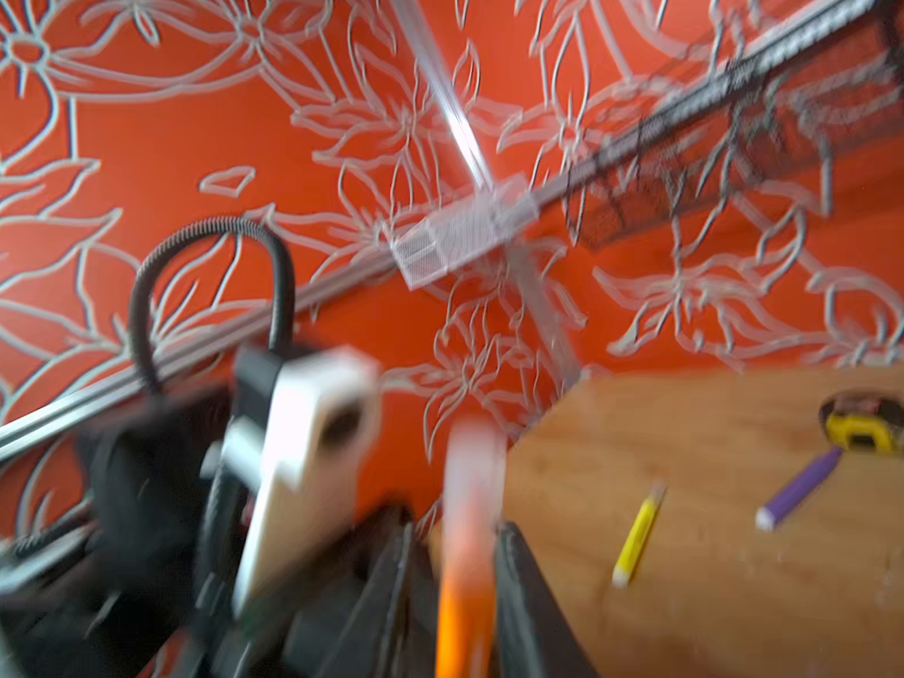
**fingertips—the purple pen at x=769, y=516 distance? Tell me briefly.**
43.0 cm, roughly.

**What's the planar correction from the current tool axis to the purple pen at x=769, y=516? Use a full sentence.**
It's 30.7 cm to the right and 23.5 cm down in the gripper's frame.

